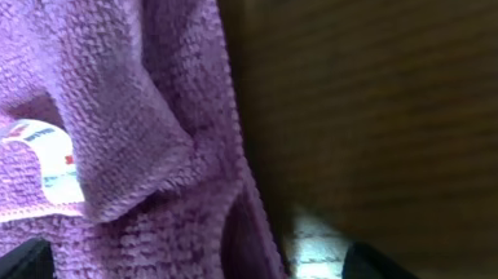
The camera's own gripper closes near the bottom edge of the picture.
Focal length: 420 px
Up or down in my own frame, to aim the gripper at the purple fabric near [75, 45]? up
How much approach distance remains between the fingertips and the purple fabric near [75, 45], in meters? 0.016 m
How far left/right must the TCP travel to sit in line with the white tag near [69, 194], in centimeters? left 3.3 cm
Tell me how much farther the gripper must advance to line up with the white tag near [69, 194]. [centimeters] 2.0 cm
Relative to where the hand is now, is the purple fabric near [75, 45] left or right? left
